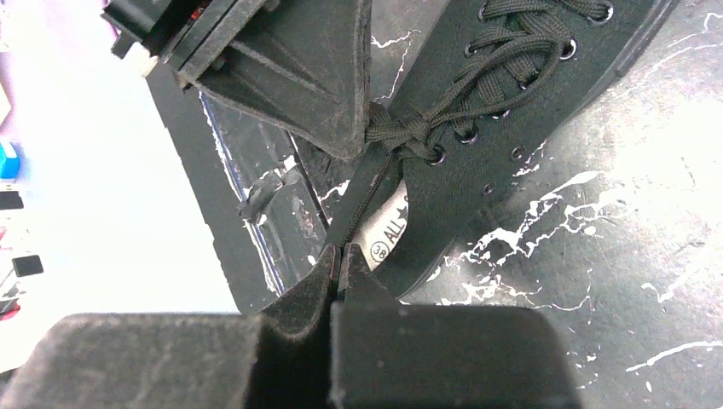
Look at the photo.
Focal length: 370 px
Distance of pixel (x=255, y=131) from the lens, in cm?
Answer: about 30.0 centimeters
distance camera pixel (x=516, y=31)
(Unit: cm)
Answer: about 15.4 centimeters
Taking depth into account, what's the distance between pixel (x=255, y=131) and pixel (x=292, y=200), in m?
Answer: about 0.067 meters
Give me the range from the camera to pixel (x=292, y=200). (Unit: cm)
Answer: about 28.6 centimeters
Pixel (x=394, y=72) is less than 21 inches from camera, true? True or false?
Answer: true
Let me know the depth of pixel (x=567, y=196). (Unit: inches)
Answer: about 7.5 inches
